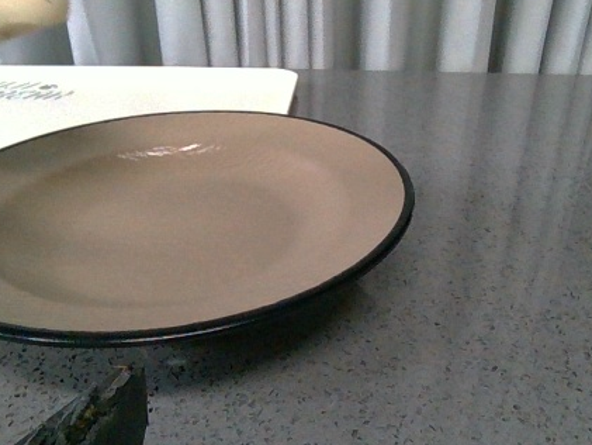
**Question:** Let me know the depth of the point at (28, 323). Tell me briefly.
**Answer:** 177 mm from the camera.

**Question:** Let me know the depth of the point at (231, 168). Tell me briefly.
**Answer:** 339 mm from the camera.

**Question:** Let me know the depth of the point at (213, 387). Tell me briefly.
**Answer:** 212 mm from the camera.

